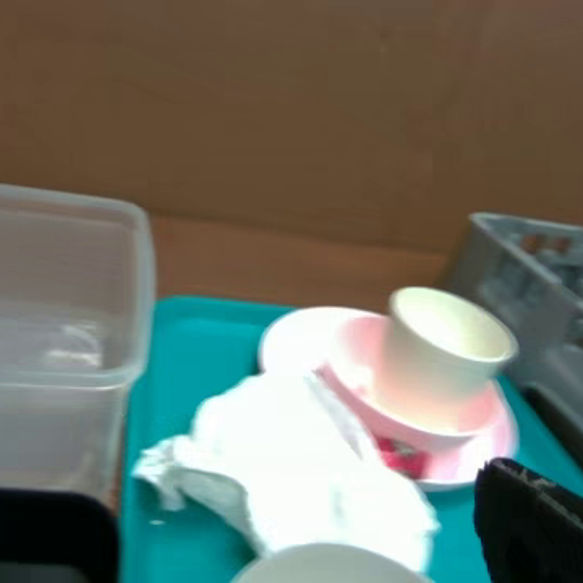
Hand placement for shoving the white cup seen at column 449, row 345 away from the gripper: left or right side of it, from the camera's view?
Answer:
left
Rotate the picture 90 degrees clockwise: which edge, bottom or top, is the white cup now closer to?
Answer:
bottom
